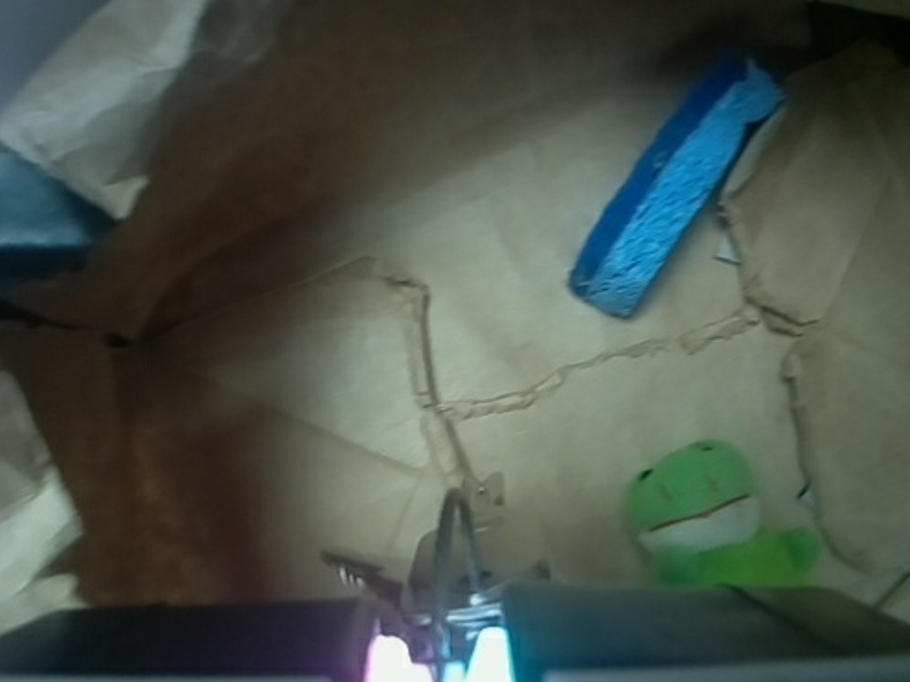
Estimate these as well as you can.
Operator: I'm wondering how far the brown paper bag at (225, 342) is from the blue sponge at (679, 186).
Robot: 5.6 inches.
Operator: Can I get the width of the blue sponge?
Robot: 0.9 inches.
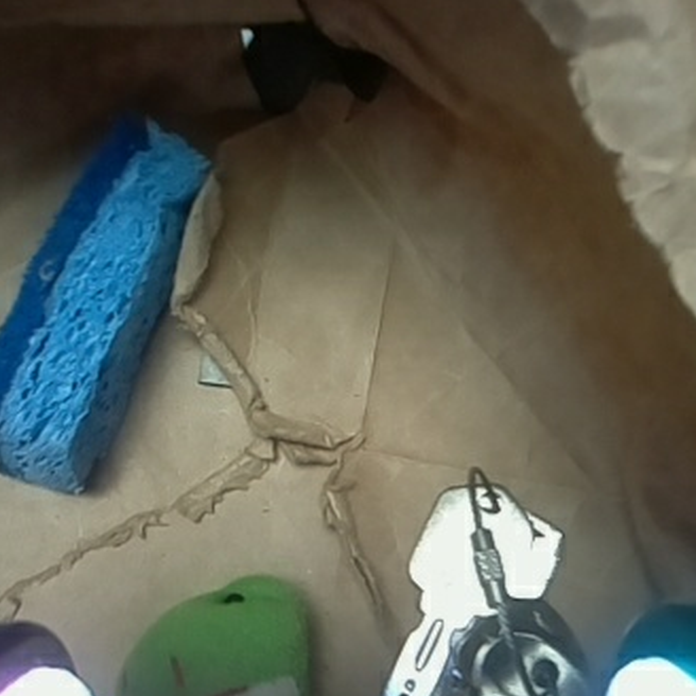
Operator: I'm wondering how far the blue sponge at (83, 310) is from the silver keys at (484, 648).
Robot: 4.2 inches.
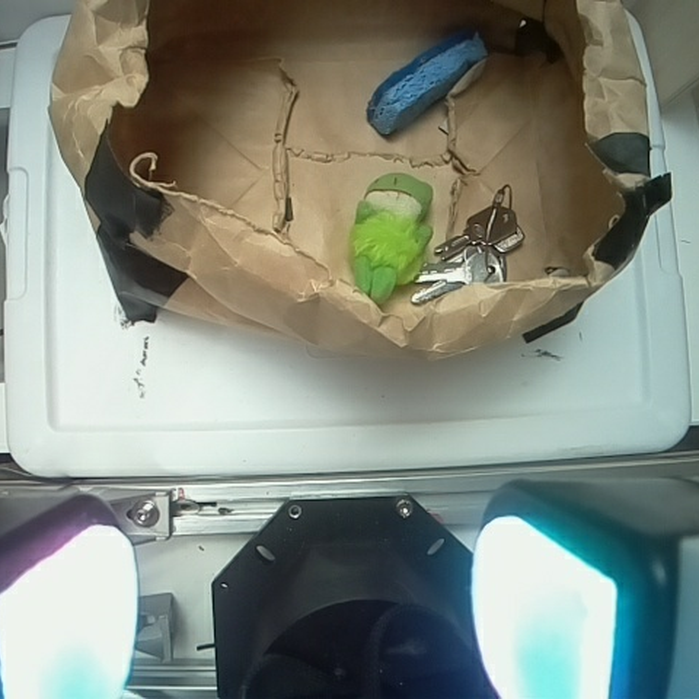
Operator: I'm wondering how far the silver keys at (472, 251) is from the brown paper bag at (280, 299).
Robot: 6.5 inches.
